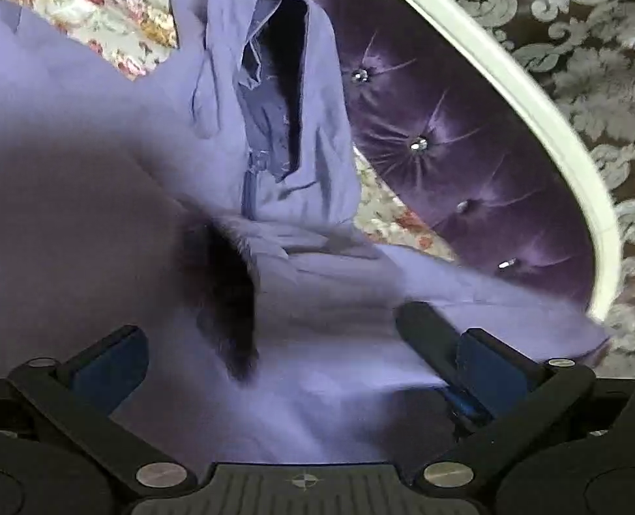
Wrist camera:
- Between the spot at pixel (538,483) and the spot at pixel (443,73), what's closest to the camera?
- Pretty sure it's the spot at pixel (538,483).
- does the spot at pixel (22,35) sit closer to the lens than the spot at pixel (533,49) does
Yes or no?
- yes
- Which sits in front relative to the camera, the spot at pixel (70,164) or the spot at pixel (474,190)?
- The spot at pixel (70,164) is closest.
